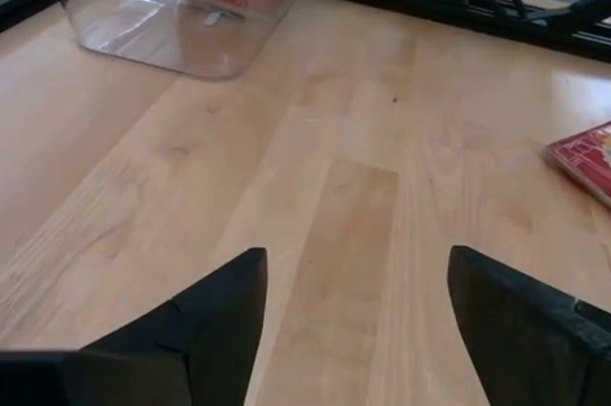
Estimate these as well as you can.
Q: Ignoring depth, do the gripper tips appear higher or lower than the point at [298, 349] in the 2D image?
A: higher
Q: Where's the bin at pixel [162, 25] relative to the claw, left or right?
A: left
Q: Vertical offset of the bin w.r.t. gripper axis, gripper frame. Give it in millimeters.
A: 73 up
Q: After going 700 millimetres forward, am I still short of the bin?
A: no
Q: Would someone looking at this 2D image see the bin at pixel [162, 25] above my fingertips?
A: yes
